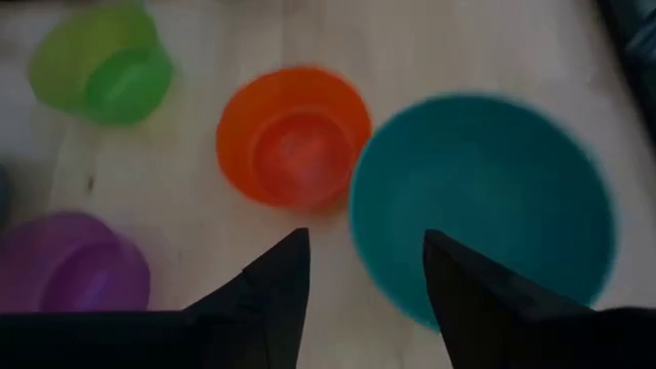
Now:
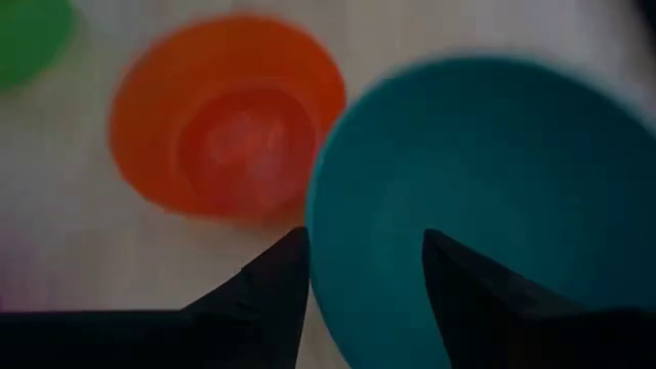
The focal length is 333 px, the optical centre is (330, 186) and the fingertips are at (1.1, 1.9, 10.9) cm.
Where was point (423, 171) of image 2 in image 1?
[427, 176]
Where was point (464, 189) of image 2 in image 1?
[457, 188]
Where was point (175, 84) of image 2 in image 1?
[250, 115]
